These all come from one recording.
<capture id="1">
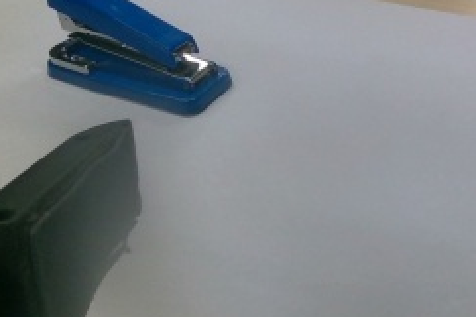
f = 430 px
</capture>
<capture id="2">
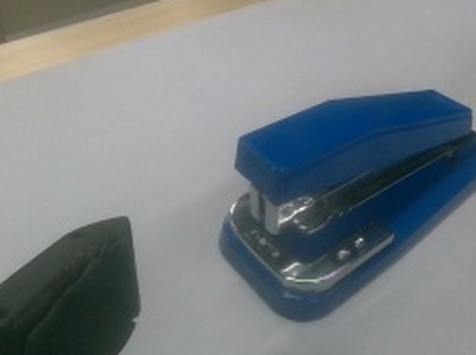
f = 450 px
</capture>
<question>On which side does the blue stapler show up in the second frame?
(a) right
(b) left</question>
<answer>(a)</answer>
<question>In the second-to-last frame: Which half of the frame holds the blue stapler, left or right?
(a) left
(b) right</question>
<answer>(a)</answer>
